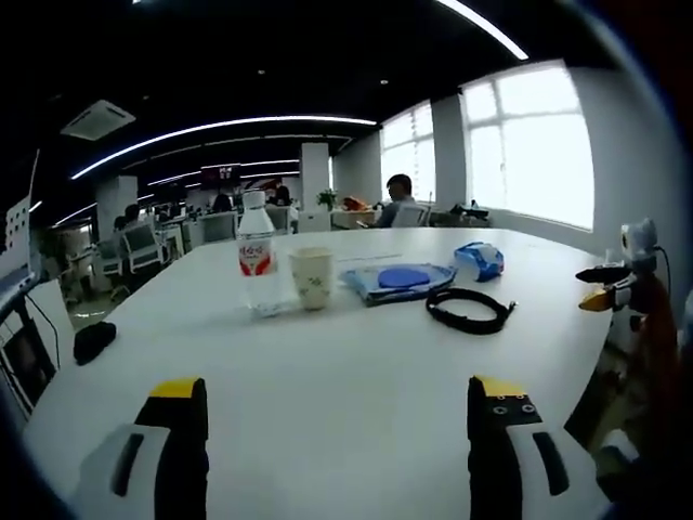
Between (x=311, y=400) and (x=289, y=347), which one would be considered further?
(x=289, y=347)

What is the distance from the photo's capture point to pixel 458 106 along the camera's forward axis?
2.35 metres

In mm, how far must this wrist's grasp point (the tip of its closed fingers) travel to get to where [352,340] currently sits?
146

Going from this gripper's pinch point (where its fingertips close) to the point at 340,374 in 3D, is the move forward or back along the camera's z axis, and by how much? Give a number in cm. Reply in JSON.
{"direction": "forward", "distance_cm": 8.5}

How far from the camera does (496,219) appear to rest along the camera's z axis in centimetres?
221.0

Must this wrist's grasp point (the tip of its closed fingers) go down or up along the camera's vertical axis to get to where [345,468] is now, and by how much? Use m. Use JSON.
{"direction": "down", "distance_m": 0.079}

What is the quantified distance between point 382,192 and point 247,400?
208.60 inches

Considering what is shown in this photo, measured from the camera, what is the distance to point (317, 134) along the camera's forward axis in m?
5.27

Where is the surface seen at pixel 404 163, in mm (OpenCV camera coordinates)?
(1212, -2213, 4108)

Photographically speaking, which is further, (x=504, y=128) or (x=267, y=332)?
(x=504, y=128)

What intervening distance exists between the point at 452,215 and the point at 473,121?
1466 mm

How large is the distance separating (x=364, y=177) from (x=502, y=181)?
4.12 metres

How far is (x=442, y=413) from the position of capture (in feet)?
0.50

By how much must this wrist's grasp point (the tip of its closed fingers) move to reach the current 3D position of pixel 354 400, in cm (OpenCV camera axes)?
(1.2, 5.8, 5.2)

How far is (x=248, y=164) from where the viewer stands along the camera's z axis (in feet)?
17.46

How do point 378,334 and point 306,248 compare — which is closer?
point 378,334

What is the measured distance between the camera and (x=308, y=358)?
0.23 metres

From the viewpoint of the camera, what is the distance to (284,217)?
9.663 feet

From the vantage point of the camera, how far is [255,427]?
0.466 feet

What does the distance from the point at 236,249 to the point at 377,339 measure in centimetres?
76.1

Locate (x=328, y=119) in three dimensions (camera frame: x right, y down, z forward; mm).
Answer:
(-323, -3267, 4078)

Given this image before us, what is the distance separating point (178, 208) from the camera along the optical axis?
307.5 cm

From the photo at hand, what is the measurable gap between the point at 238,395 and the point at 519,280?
595 mm

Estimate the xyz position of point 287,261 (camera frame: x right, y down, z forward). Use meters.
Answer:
(-0.158, -0.034, 0.629)

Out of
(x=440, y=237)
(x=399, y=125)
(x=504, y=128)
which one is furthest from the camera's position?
(x=399, y=125)

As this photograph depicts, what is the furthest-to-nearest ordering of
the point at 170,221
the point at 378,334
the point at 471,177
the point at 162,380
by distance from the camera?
the point at 170,221
the point at 471,177
the point at 378,334
the point at 162,380

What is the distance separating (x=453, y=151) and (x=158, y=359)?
366.8 centimetres
